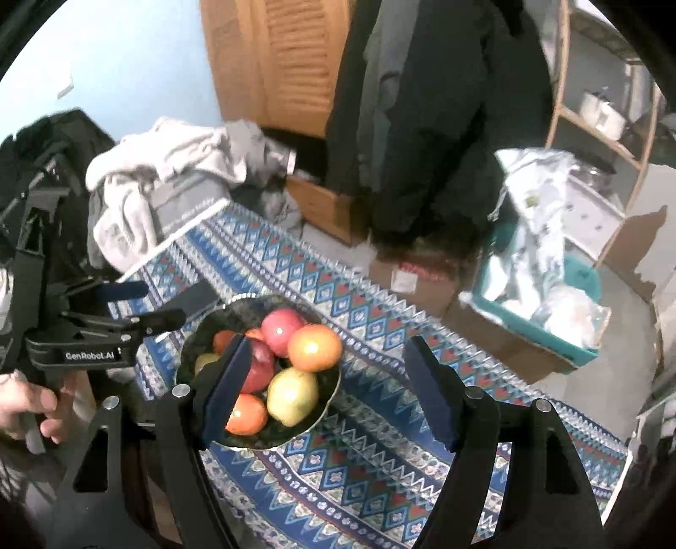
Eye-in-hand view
**Estimate how far from the lens the spot at column 333, row 368 is. Measure in inches. Answer in a sentence.**
It's roughly 12.7 in from the lens.

**Does the camera see the spot at column 287, row 356 at a greater distance than the spot at column 494, row 233?**
no

**Which is at a greater distance from the camera, the spot at column 540, row 322 or the spot at column 219, row 73? Tell me briefly.**
The spot at column 219, row 73, I'd say.

**Give me the direct distance from the spot at column 333, row 368 to the spot at column 219, row 73. Measure in inches. Tell me briefly.**
roughly 47.3 in

**Find the distance between the spot at column 517, row 237 and the camera. Measure in inches. Answer in a sentence.**
It's roughly 16.3 in from the lens.

